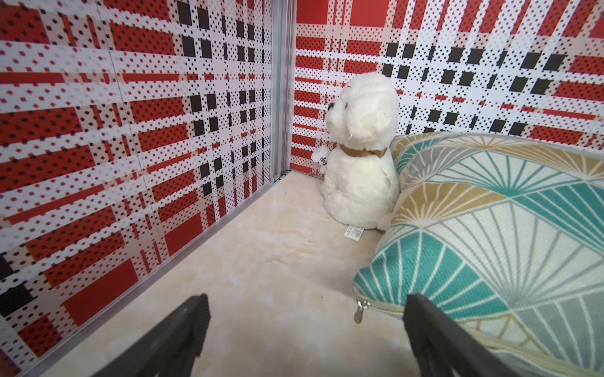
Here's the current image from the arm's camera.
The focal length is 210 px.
Could you estimate how far the fan-patterned pillow at x=489, y=228 is from the camera? No need to be exact. -> 16 centimeters
how far sideways is the white plush dog at x=359, y=156 from the tool tip
No need to be exact. -> right by 9 centimeters
What side-to-side motion aligns the claw with the fan-patterned pillow at x=489, y=228? No need to be exact. -> right by 14 centimeters
